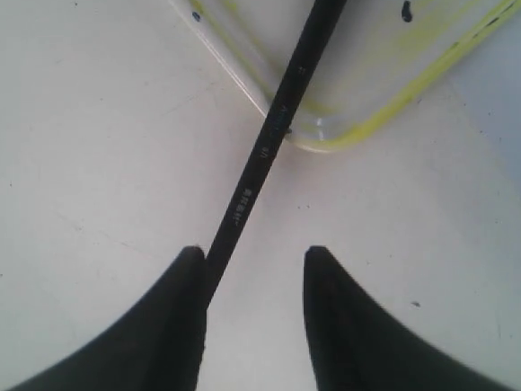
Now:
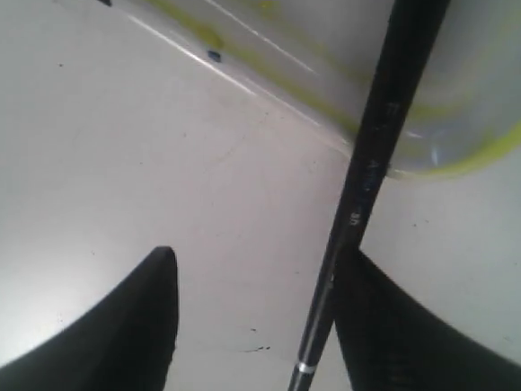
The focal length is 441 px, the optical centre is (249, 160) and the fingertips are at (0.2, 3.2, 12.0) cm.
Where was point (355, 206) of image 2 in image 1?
[266, 141]
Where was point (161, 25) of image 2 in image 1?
out of view
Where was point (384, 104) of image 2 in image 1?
[297, 67]
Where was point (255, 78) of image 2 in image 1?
[218, 43]
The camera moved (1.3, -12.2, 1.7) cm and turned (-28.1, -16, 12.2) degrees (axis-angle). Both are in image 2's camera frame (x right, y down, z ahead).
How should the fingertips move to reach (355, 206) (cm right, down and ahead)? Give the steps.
Match in image 1: (266, 141)
Lens distortion: small
With the camera's turn undone = (266, 141) rotated by (28.1, 16, -12.2) degrees = (377, -128)
Parallax in y = -128 - 206 = -334 px
Pixels from centre = -128 - 160 = -288 px
Depth = (focal length * move down - pixels from centre * move ahead) / parallax = (441 * (-12.2) - (-288) * 1.7) / (-334) = (-5380.2 - (-489.6)) / (-334) = -4890.6 / (-334) = 14.6 cm
Right of the camera = (x - centre x) * depth / focal length = (355 - 249) * 14.6 / 441 = 3.5 cm
Down from the camera = (y - centre y) * depth / focal length = (206 - 160) * 14.6 / 441 = 1.5 cm
Offset = (right, down, depth) - fingertips = (3.5, 1.5, 14.6) - (0.2, 3.2, 12.0) = (3.3, -1.7, 2.6) cm
Between the fingers? no
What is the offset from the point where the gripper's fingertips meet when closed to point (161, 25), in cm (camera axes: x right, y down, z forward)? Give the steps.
Match in image 1: out of view, so can't triangulate
Depth by eye ~ 13.3 cm
Right of the camera = (x - centre x) * depth / focal length = (161 - 249) * 13.3 / 441 = -2.7 cm
Down from the camera = (y - centre y) * depth / focal length = (25 - 160) * 13.3 / 441 = -4.1 cm
Offset = (right, down, depth) - fingertips = (-2.7, -4.1, 13.3) - (0.2, 3.2, 12.0) = (-2.9, -7.3, 1.3) cm
Between the fingers? no
